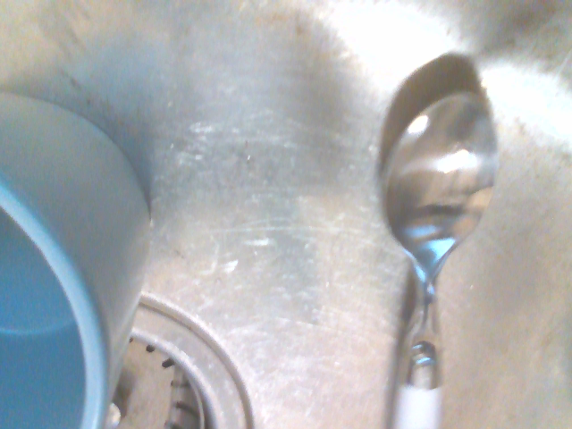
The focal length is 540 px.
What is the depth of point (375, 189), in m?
0.17
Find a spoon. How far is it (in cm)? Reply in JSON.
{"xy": [441, 167], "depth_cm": 16.1}
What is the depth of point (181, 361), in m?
0.19
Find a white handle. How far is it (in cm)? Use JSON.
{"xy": [417, 406], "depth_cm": 19.4}
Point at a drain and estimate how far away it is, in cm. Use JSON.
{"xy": [180, 382], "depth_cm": 20.7}
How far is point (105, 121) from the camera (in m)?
0.16
